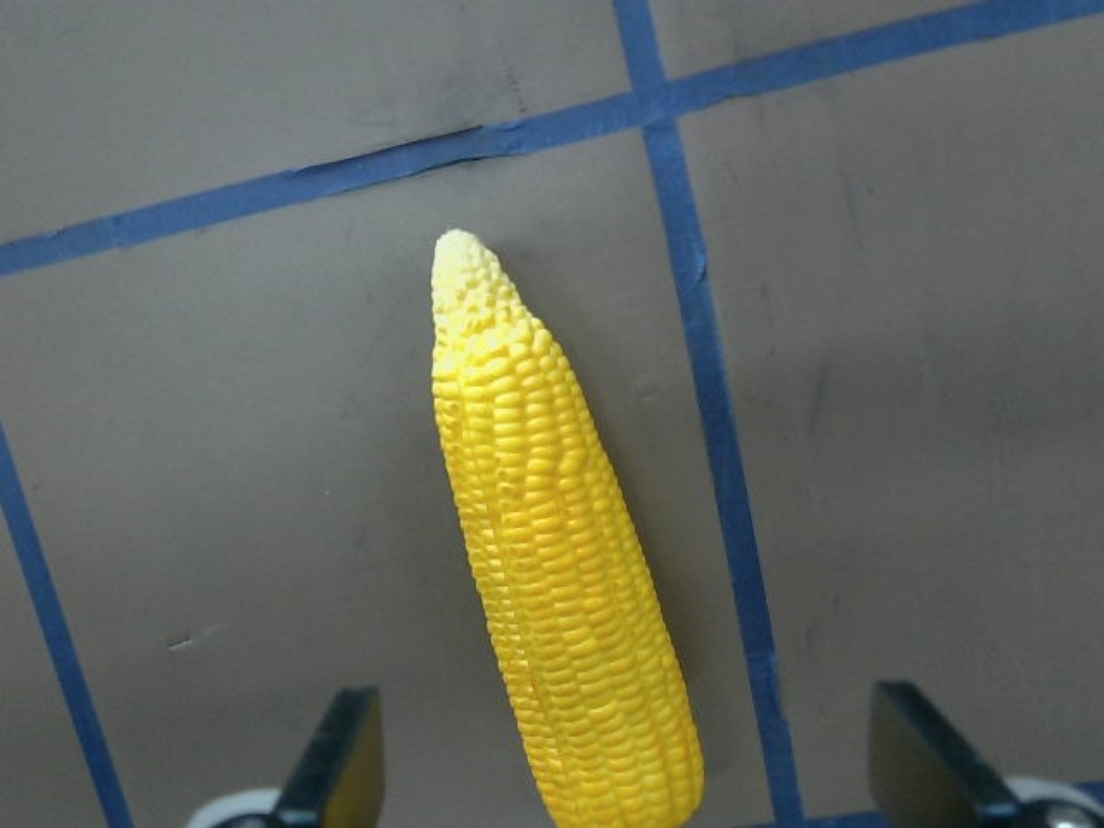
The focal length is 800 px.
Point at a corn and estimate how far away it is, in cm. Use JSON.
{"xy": [589, 664], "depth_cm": 21.7}
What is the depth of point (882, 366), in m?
0.24
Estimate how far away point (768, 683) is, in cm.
26.1
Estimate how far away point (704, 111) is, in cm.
23.1
